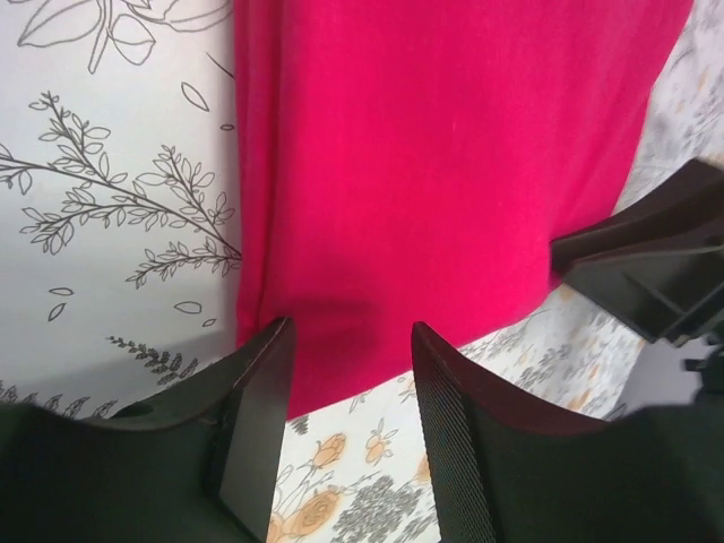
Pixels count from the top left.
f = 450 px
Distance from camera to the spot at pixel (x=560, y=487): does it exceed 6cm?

no

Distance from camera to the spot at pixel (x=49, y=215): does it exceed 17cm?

no

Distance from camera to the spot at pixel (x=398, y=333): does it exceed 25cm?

no

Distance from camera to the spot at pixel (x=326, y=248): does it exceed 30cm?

no

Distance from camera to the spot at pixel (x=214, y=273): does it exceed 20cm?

no

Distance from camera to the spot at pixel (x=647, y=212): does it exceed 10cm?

yes

